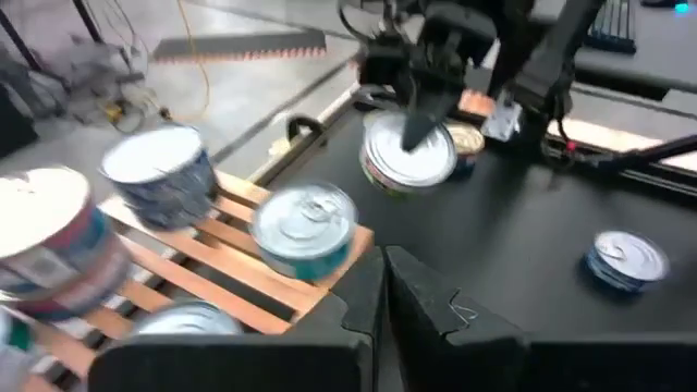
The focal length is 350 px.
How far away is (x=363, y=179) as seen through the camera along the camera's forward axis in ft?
2.021

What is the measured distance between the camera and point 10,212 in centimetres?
23.4

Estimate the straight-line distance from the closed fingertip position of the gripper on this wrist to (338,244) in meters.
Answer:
0.165

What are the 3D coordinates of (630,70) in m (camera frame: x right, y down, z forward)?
(0.607, -0.281, 0.760)

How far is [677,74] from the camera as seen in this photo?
743mm

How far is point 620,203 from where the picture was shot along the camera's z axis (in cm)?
56.7

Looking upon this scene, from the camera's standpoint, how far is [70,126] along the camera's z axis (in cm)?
218.6

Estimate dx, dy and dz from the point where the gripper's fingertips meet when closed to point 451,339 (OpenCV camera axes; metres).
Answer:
(0.006, 0.003, -0.054)

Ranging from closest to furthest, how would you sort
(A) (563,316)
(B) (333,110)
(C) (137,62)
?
1. (A) (563,316)
2. (B) (333,110)
3. (C) (137,62)

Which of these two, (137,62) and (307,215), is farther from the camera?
(137,62)

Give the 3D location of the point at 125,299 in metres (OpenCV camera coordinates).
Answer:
(-0.178, 0.079, 0.275)

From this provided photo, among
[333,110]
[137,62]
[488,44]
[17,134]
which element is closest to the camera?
[488,44]

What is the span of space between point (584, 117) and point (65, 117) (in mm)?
2822

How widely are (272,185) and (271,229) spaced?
0.342 meters

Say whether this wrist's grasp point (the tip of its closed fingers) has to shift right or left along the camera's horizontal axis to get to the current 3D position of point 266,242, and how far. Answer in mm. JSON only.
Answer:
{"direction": "left", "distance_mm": 75}

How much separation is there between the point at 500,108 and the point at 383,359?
0.564m

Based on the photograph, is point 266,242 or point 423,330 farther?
point 266,242

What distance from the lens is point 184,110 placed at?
7.592 ft

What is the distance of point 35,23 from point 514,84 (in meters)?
4.096

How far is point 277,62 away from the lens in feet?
9.104

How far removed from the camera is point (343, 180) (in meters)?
0.617

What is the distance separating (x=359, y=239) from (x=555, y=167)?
489 mm

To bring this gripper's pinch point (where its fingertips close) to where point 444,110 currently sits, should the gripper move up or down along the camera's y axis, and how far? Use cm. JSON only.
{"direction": "up", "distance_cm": 10.0}

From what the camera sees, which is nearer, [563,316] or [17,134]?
[563,316]

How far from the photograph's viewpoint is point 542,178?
611mm

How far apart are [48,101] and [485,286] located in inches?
117.31

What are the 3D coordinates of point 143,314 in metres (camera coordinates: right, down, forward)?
(-0.162, 0.089, 0.271)
